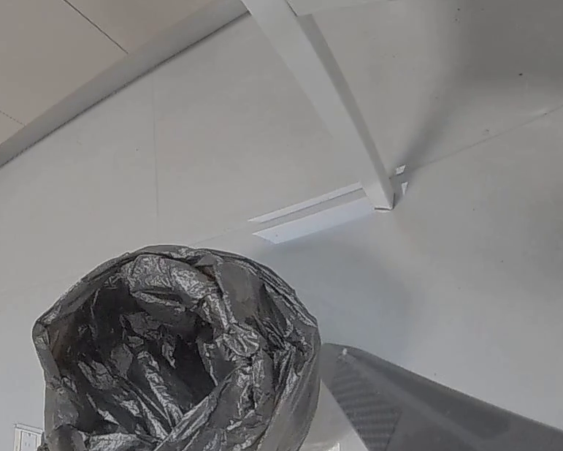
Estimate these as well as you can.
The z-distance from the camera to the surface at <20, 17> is 52.0 cm.
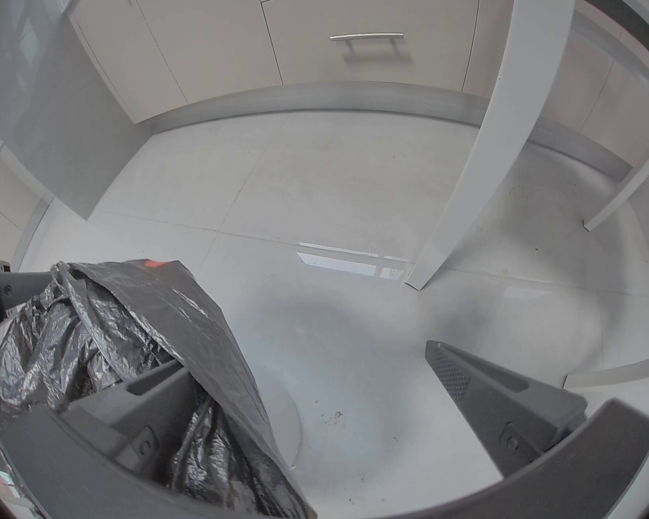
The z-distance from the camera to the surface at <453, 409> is 21.4 cm.
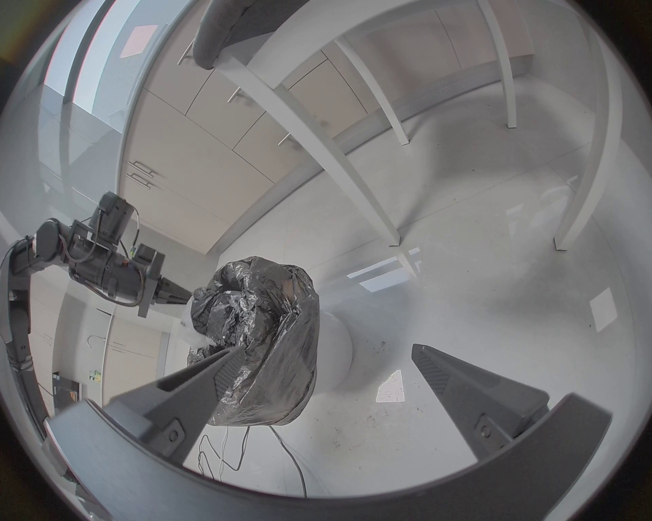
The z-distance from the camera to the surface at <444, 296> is 27.0 cm.
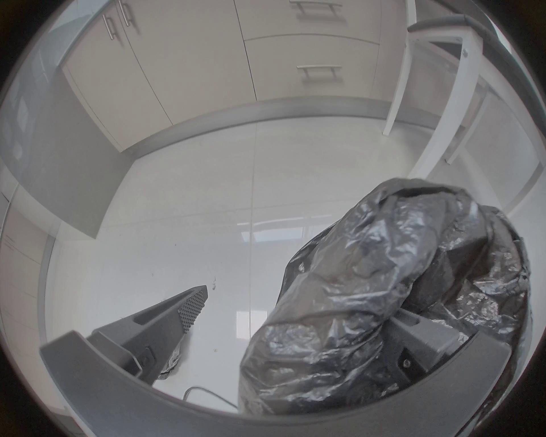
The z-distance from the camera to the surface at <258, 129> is 55.2 cm.
